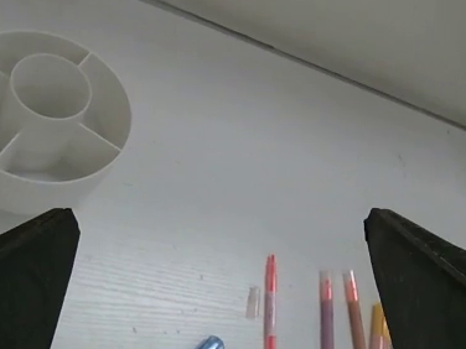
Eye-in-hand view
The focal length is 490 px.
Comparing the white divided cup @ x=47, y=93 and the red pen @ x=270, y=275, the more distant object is the red pen.
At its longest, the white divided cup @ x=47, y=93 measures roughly 100 mm.
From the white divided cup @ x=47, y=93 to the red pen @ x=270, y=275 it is 304 mm.
